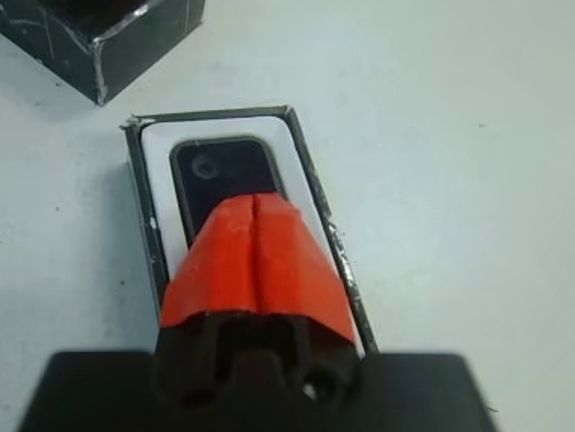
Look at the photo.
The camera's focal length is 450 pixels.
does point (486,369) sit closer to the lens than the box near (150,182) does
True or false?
false

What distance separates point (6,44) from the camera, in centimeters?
That's 13.6 centimeters.

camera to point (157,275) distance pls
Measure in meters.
Somewhere near 0.099 meters.

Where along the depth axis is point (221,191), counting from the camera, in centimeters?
11.4 centimeters from the camera.

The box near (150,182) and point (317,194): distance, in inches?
The distance is about 1.7 inches.

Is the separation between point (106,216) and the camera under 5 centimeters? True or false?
false

